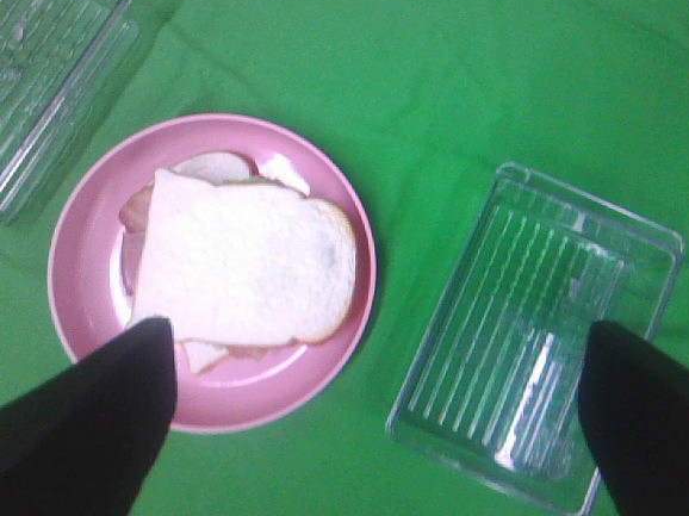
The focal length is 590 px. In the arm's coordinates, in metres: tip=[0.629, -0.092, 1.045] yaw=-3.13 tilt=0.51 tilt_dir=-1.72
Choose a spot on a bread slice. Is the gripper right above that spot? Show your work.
Bread slice: pixel (247, 265)
Spot straight below the gripper: (334, 316)
Error right in the image ≈ -0.053 m
Error up in the image ≈ 0.032 m
Image right, in the arm's axes = (cos(yaw), sin(yaw)) = (cos(-3.13), sin(-3.13)) = (-1.000, -0.012)
Image up, in the arm's axes = (-sin(yaw), cos(yaw)) = (0.012, -1.000)
Move = error right × image right + error up × image up = -0.053 × (-1.000, -0.012) + 0.032 × (0.012, -1.000) = (0.053, -0.031) m
Goal = tip + move = (0.629, -0.092) + (0.053, -0.031) = (0.682, -0.123) m
Distance to move = √(0.053² + (-0.031)²) = 0.061 m
Lined up (within 0.02 m)? 0.061 ≥ 0.02, so no
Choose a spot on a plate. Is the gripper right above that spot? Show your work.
Plate: pixel (242, 393)
Spot straight below the gripper: (334, 316)
Error right in the image ≈ -0.058 m
Error up in the image ≈ -0.050 m
Image right, in the arm's axes = (cos(yaw), sin(yaw)) = (cos(-3.13), sin(-3.13)) = (-1.000, -0.012)
Image up, in the arm's axes = (-sin(yaw), cos(yaw)) = (0.012, -1.000)
Move = error right × image right + error up × image up = -0.058 × (-1.000, -0.012) + (-0.050) × (0.012, -1.000) = (0.057, 0.051) m
Goal = tip + move = (0.629, -0.092) + (0.057, 0.051) = (0.686, -0.041) m
Distance to move = √(0.057² + 0.051²) = 0.076 m
Lined up (within 0.02 m)? 0.076 ≥ 0.02, so no
